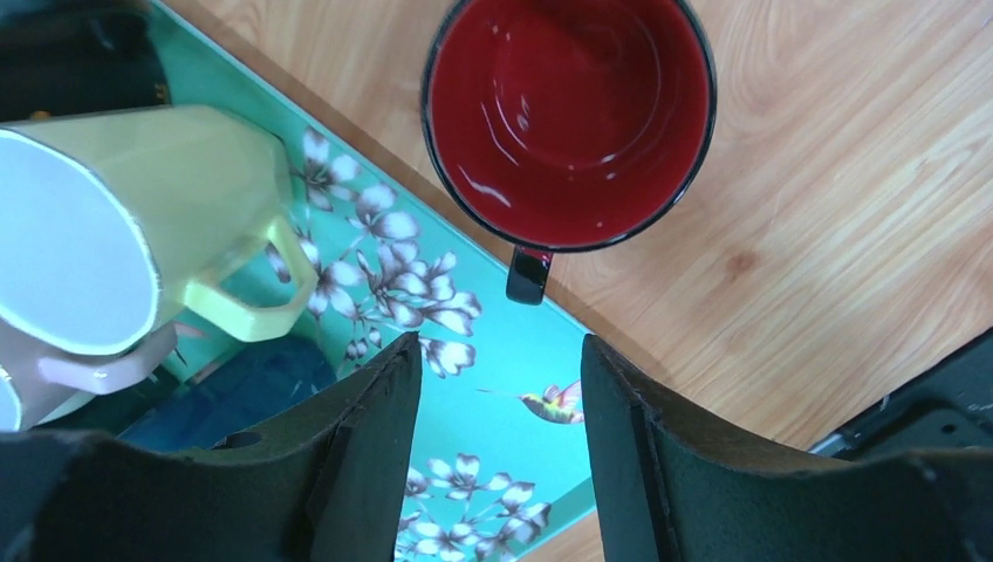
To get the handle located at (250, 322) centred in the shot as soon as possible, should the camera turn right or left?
left
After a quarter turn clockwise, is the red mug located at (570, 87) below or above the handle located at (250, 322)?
below
